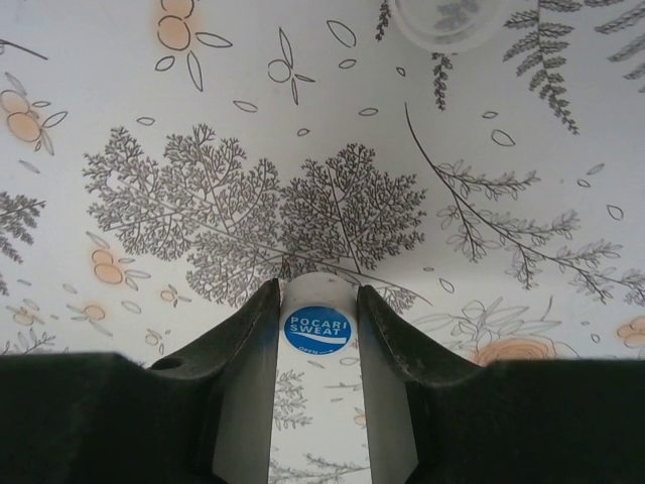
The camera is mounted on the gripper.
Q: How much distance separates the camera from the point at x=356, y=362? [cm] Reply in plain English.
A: The depth of the point at x=356, y=362 is 18 centimeters.
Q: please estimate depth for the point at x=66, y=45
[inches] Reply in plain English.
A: The range from the camera to the point at x=66, y=45 is 5 inches.
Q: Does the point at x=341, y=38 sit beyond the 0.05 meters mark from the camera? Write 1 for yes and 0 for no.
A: 1
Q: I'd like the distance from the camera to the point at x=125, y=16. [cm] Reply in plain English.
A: The estimated depth of the point at x=125, y=16 from the camera is 11 centimeters.
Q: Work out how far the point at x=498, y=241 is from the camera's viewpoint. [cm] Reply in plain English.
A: In this image, the depth of the point at x=498, y=241 is roughly 14 centimeters.
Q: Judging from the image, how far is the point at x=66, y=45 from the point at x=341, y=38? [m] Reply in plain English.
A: Between the point at x=66, y=45 and the point at x=341, y=38, the distance is 0.08 meters.
